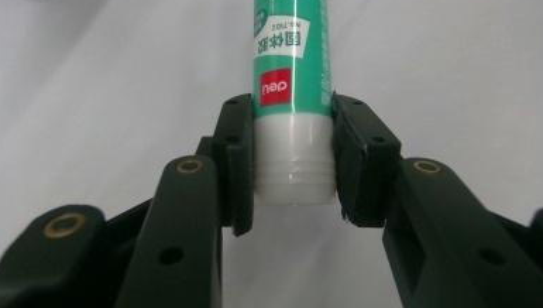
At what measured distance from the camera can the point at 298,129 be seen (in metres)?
0.077

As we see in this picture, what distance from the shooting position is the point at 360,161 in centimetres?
6.7

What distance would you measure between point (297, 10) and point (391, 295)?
113 mm

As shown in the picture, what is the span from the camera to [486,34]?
14.3 centimetres

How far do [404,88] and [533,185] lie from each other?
2.78 inches

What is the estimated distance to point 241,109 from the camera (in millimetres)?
84

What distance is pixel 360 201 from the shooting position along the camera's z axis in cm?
7.1

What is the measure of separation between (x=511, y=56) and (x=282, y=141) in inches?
5.32

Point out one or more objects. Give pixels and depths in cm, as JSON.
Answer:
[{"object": "glue stick", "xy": [291, 65], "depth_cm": 7.9}]

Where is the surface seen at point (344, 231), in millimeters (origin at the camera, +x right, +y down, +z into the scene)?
(30, 32, 127)

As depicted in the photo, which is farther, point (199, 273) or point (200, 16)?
point (200, 16)

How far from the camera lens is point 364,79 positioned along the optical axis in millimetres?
137

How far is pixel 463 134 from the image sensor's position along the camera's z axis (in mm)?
136

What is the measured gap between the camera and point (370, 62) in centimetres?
13.8

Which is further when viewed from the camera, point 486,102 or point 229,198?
point 486,102

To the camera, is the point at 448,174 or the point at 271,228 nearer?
the point at 448,174

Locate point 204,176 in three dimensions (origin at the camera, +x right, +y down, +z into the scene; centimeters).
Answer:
(-1.4, 0.5, 6.5)

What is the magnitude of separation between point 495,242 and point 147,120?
0.406ft
